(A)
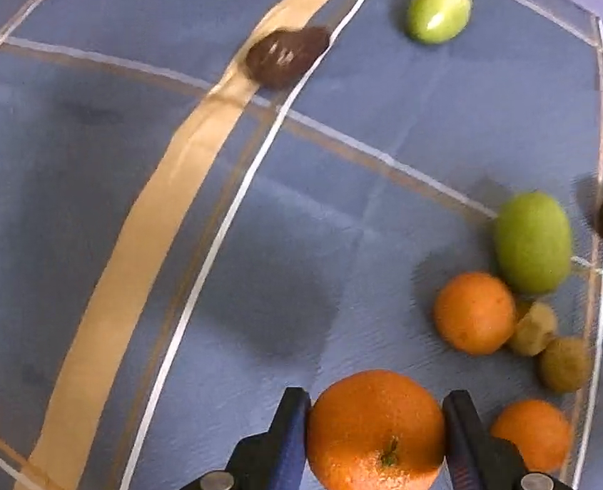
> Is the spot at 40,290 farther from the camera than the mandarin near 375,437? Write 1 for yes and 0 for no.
1
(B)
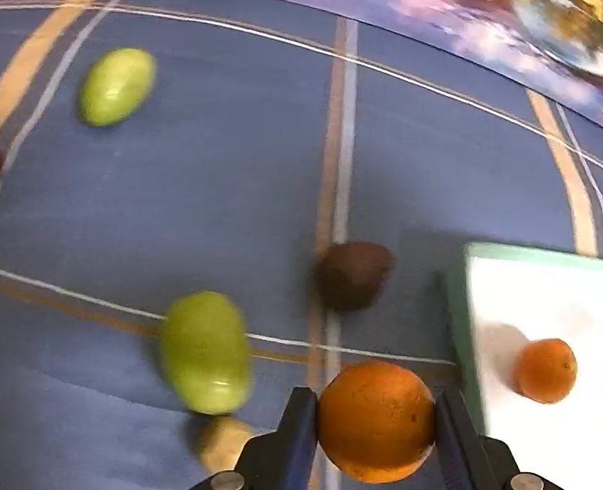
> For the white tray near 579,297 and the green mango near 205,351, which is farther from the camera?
the white tray
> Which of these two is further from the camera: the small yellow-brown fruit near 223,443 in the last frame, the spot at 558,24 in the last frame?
the spot at 558,24 in the last frame
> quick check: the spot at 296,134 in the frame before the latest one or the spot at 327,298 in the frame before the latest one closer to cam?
the spot at 327,298 in the frame before the latest one
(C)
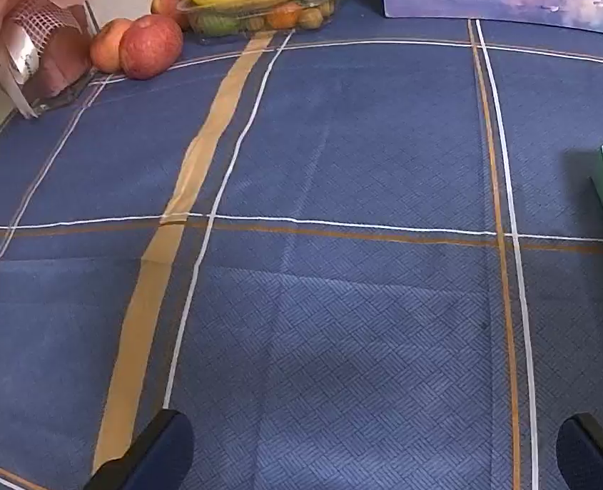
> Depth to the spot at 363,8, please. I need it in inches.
17.7 inches
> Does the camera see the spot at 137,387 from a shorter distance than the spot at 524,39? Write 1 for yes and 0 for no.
1
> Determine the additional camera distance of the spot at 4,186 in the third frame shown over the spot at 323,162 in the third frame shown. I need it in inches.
4.2 inches
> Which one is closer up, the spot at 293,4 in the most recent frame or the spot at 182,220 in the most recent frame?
the spot at 182,220 in the most recent frame
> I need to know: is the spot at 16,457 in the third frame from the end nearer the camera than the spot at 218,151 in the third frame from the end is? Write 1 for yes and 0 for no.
1
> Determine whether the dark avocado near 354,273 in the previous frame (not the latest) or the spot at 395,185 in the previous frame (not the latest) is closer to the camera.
the dark avocado near 354,273 in the previous frame (not the latest)
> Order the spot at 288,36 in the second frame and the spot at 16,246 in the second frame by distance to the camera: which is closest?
the spot at 16,246 in the second frame
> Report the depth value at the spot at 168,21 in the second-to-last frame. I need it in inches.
11.4 inches
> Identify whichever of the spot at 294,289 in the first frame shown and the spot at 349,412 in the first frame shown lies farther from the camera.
the spot at 294,289 in the first frame shown
